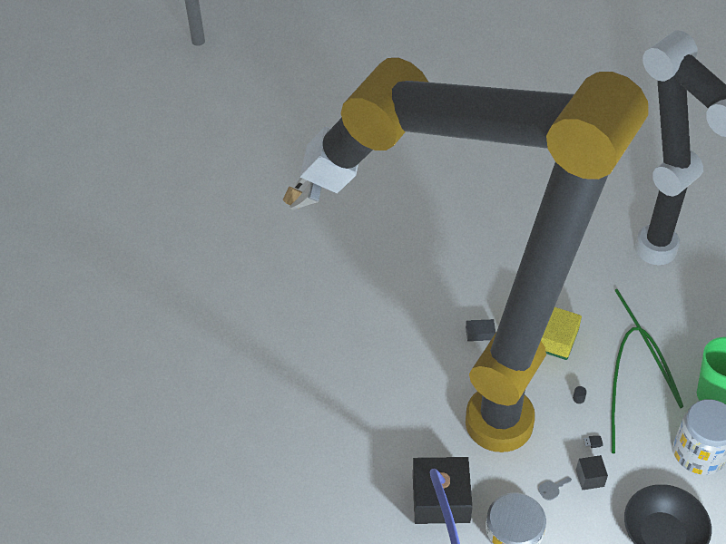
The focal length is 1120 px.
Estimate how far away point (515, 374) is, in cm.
157.1
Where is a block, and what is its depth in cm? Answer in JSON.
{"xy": [592, 472], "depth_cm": 165.2}
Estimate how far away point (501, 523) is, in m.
1.60
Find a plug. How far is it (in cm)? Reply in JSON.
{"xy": [593, 442], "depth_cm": 171.6}
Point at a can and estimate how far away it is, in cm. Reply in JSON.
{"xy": [515, 519], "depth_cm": 160.5}
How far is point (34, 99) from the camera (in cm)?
224.3
